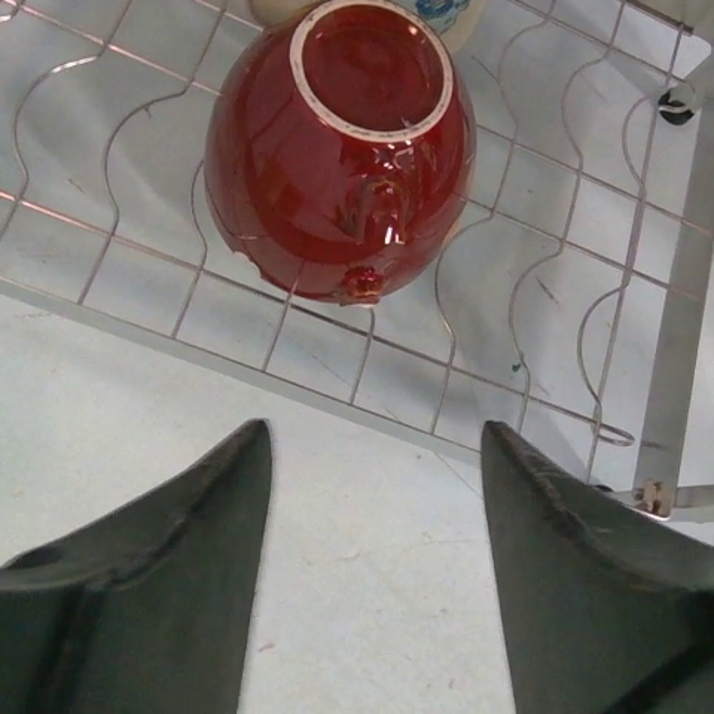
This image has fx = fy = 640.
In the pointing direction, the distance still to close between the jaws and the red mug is 11 centimeters.
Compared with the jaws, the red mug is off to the left.
